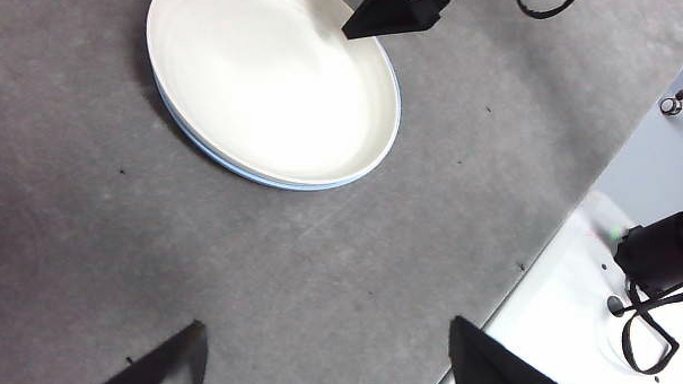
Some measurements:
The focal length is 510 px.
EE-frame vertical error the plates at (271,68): Up 3.3 cm.
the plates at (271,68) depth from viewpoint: 42.0 cm.
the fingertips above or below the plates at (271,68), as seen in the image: Below.
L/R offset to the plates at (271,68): Left 4.9 cm.
